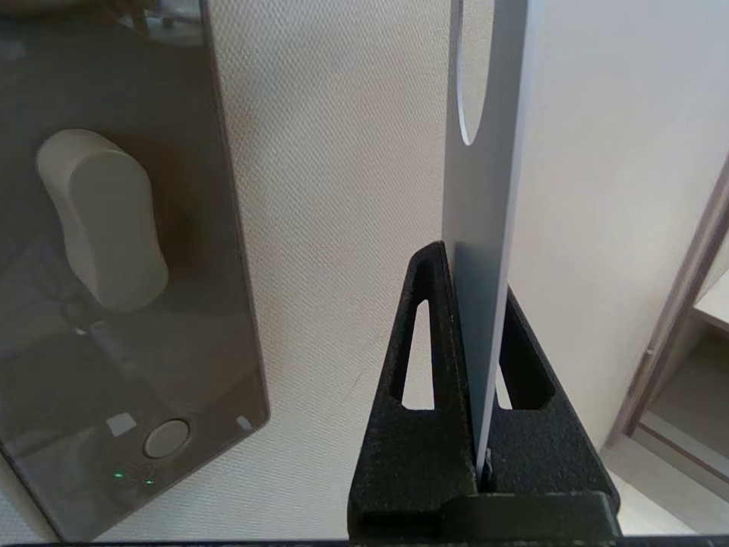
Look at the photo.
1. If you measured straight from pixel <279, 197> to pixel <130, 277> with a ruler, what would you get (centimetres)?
7.4 centimetres
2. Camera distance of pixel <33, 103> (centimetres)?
10.4 centimetres
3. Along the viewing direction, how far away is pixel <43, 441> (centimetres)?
13.5 centimetres
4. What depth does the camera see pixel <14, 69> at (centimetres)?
10.0 centimetres
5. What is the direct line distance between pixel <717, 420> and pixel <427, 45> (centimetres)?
118.0 centimetres
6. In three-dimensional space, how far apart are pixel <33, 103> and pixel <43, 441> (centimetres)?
8.6 centimetres
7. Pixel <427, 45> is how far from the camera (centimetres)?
19.9 centimetres
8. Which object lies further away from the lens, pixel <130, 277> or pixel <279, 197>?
pixel <279, 197>
